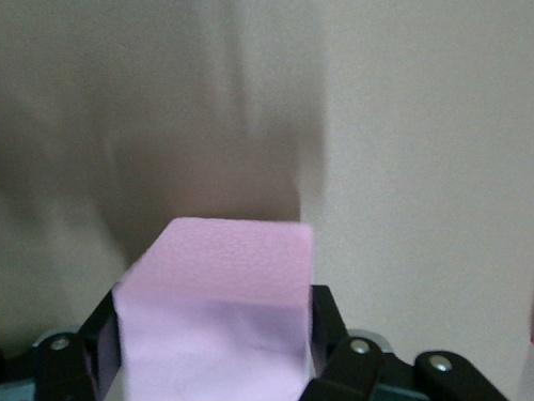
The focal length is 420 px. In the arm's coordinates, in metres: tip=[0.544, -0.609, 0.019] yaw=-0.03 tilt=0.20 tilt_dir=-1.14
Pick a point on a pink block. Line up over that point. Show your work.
Pink block: pixel (218, 309)
Spot straight below the gripper: (221, 315)
Error right in the picture ≈ -0.001 m
Error up in the picture ≈ 0.028 m
Picture right, in the arm's axes = (cos(yaw), sin(yaw)) = (cos(-0.03), sin(-0.03)) = (1.000, -0.030)
Picture up, in the arm's axes = (-sin(yaw), cos(yaw)) = (0.030, 1.000)
Move = error right · picture right + error up · picture up = -0.001 · (1.000, -0.030) + 0.028 · (0.030, 1.000) = (0.000, 0.028) m
Goal = tip + move = (0.544, -0.609) + (0.000, 0.028) = (0.544, -0.581) m
Length of the move = √(0.000² + 0.028²) = 0.028 m
Lined up to begin with (within 0.02 m)? 0.028 ≥ 0.02, so no
